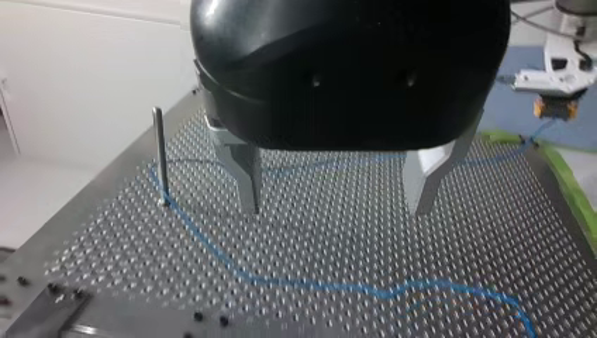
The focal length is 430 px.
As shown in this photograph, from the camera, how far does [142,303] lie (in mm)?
492

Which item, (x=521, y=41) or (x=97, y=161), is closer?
(x=521, y=41)

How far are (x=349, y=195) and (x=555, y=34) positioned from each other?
38.8cm

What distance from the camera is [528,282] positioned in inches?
23.14

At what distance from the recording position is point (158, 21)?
1.452m

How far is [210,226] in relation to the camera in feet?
2.025

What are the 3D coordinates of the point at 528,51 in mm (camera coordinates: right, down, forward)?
(741, -431, 1413)

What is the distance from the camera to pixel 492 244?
2.131 ft

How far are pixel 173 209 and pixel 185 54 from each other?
1.010 m

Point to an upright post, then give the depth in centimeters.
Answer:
(161, 151), 59.9 centimeters

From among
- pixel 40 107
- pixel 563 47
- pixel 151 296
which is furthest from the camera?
pixel 40 107

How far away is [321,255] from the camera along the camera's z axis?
0.590 meters

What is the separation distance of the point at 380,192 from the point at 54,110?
1525mm

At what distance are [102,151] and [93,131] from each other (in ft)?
0.300

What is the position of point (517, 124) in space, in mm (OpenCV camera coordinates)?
(541, -146, 1086)

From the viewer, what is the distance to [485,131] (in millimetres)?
1001

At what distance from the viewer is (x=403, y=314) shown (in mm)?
518

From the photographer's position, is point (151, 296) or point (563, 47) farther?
point (563, 47)

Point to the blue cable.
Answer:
(204, 238)
